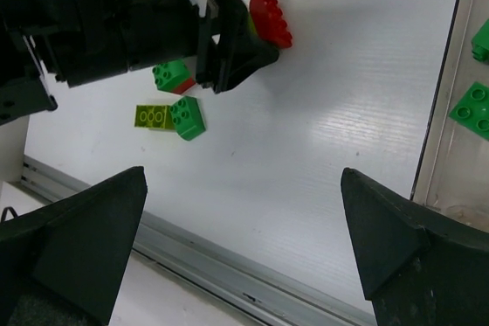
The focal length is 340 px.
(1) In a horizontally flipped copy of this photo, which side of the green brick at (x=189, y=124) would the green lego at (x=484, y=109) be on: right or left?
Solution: Left
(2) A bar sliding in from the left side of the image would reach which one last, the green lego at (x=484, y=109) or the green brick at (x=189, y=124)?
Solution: The green lego
